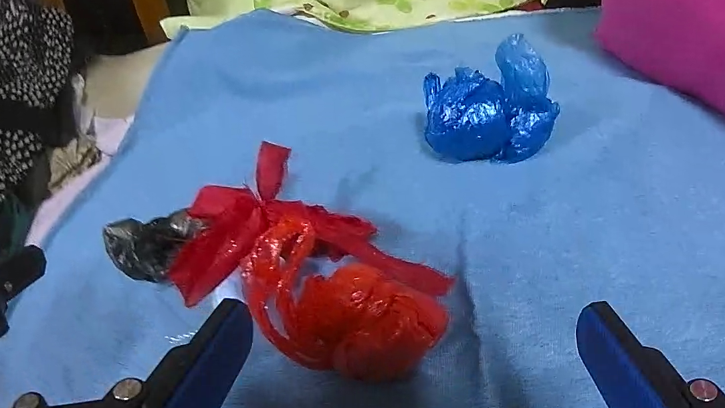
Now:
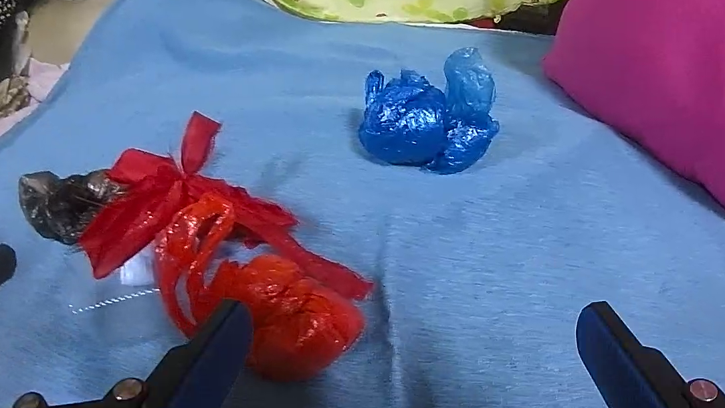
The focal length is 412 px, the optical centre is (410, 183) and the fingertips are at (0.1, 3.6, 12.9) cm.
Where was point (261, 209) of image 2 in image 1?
[339, 222]
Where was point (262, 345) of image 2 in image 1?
[352, 349]
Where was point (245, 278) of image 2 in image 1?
[331, 289]
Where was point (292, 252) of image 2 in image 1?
[374, 259]
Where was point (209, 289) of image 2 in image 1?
[298, 304]
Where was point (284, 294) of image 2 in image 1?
[369, 299]
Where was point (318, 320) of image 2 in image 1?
[404, 320]
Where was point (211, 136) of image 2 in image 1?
[282, 161]
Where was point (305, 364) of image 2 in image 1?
[395, 362]
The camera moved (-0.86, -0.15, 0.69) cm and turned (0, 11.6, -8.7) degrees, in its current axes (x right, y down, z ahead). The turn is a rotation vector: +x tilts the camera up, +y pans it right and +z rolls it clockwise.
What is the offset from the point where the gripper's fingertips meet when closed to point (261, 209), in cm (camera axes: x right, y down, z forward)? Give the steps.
Match in image 1: (339, 222)
Lens distortion: too large to triangulate
Depth by eye ≈ 23.9 cm
Right of the camera ≈ -9.1 cm
Down from the camera ≈ 1.6 cm
Offset = (right, down, depth) − fingertips = (-9.1, 1.6, 23.9) − (0.1, 3.6, 12.9) = (-9.2, -2.0, 11.0) cm
If I closed now, would that point be between the fingertips? no
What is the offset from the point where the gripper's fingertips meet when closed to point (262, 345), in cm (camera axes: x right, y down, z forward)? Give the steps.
Match in image 1: (352, 349)
Lens distortion: too large to triangulate
Depth by eye ≈ 16.3 cm
Right of the camera ≈ -6.5 cm
Down from the camera ≈ 7.1 cm
Offset = (right, down, depth) − fingertips = (-6.5, 7.1, 16.3) − (0.1, 3.6, 12.9) = (-6.6, 3.5, 3.4) cm
If I closed now, would that point be between the fingertips? no
